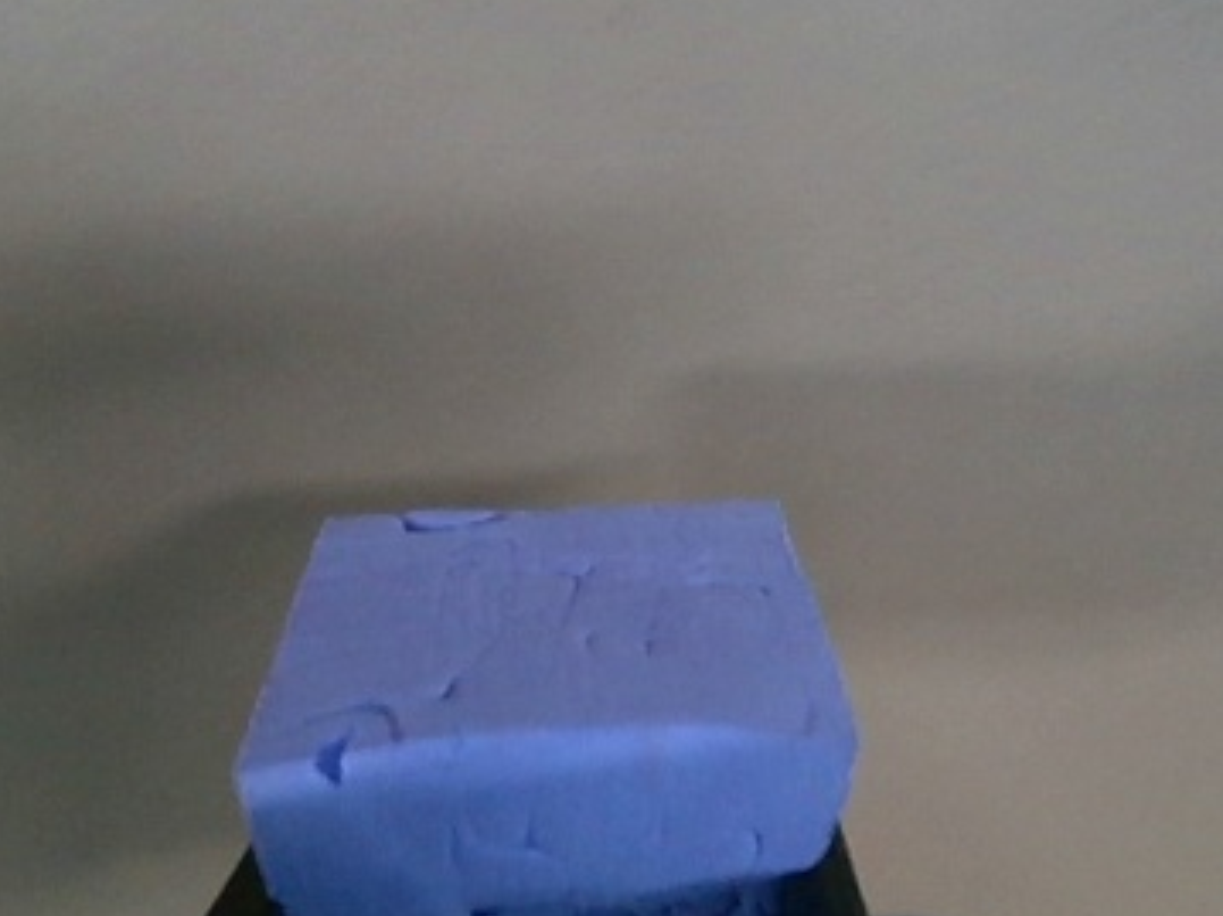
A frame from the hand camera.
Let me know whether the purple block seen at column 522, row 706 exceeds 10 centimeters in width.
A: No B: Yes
A: No

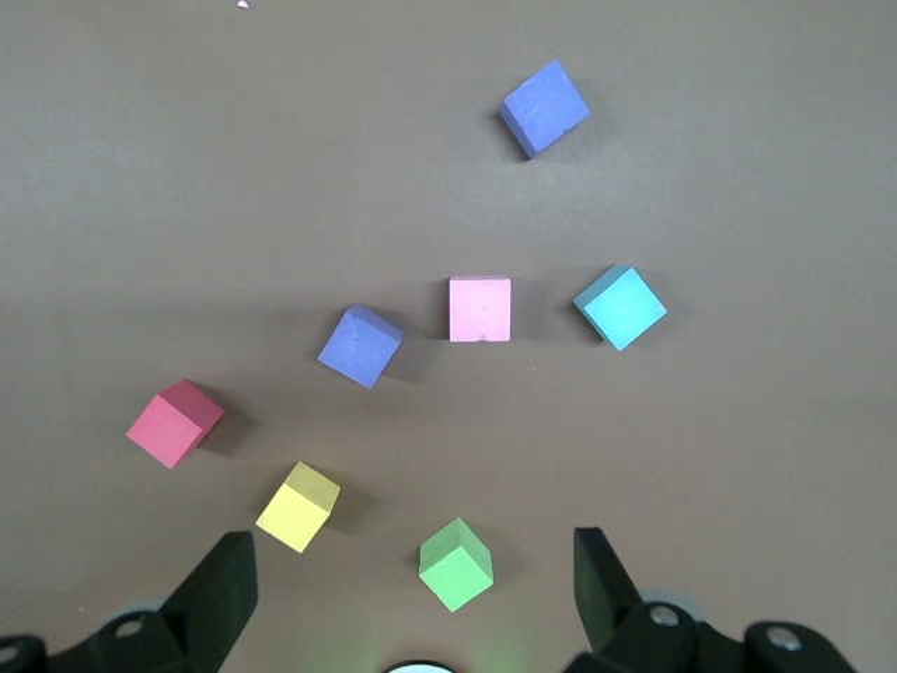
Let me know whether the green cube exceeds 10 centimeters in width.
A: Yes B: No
B: No

